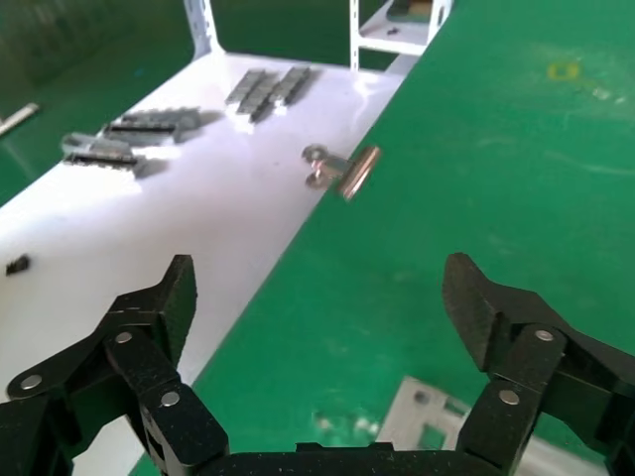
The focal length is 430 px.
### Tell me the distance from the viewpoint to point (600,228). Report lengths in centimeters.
32.5 cm

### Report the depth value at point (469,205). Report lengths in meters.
0.351 m

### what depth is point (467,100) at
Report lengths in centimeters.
44.6 cm

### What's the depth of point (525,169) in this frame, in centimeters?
37.4 cm

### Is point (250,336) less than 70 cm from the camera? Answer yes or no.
yes

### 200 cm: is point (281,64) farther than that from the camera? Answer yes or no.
no

